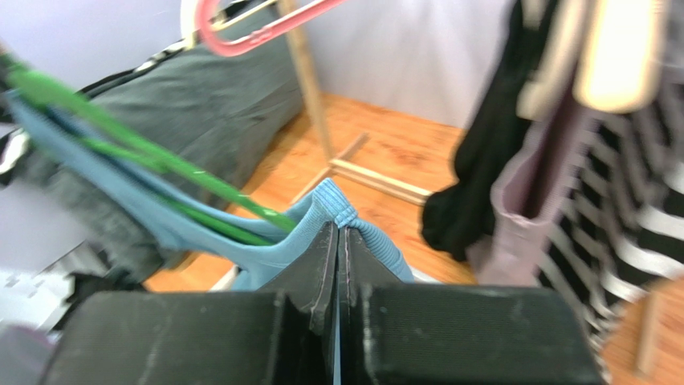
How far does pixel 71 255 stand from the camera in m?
0.78

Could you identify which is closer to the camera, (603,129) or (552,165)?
(552,165)

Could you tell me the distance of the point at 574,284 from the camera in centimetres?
48.1

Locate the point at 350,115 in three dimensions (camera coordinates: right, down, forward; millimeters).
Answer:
(35, -207, 955)

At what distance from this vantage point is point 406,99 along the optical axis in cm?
88.0

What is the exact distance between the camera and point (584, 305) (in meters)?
0.46

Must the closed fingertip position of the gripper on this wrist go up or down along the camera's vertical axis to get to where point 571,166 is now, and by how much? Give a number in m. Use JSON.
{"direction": "up", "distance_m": 0.035}

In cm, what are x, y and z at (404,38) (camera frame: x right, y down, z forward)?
(14.9, -34.0, 77.1)

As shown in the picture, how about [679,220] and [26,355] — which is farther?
[26,355]

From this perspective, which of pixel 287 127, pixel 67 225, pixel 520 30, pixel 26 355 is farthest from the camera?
pixel 287 127

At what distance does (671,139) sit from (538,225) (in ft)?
0.37

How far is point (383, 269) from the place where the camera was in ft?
0.30

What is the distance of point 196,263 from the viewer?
0.69 m

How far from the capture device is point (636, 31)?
163 millimetres

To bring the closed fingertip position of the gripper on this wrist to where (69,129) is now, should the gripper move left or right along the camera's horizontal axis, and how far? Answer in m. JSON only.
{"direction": "left", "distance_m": 0.201}

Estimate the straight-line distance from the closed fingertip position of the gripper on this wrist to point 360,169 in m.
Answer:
0.59

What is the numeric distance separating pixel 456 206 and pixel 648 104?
289 mm

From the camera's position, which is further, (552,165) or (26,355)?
(26,355)

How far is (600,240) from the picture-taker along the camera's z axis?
0.39 m

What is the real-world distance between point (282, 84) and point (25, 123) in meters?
0.62

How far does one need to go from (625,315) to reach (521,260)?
0.30 m

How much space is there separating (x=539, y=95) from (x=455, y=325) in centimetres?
21.6

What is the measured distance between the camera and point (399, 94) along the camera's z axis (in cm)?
88.5

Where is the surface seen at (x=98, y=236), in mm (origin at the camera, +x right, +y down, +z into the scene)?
(-457, 88, 653)

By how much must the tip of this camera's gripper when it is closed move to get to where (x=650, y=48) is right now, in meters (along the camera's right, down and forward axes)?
(0.148, -0.084, 0.012)

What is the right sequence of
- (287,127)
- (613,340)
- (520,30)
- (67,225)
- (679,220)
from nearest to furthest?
(679,220)
(520,30)
(613,340)
(67,225)
(287,127)

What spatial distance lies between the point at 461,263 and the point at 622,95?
0.46 meters
